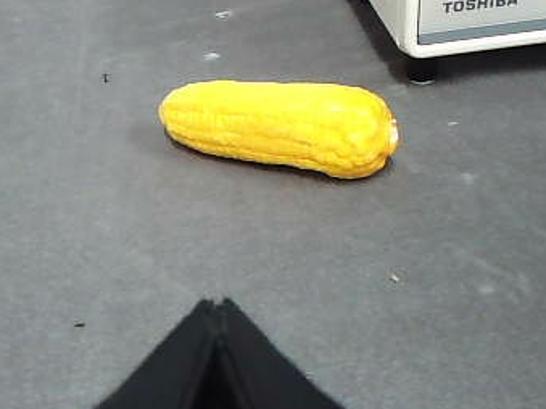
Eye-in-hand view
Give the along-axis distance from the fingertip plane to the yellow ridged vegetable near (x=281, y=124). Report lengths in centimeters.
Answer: Approximately 24.8 centimeters.
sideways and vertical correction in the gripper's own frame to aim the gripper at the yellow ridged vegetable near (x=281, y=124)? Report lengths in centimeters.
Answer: Move the gripper 3.2 centimeters right and 3.3 centimeters down.
